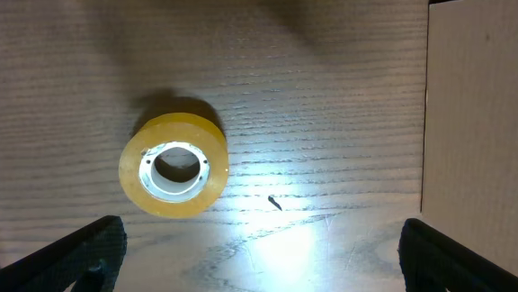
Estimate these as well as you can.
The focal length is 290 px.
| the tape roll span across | 2.1 in |
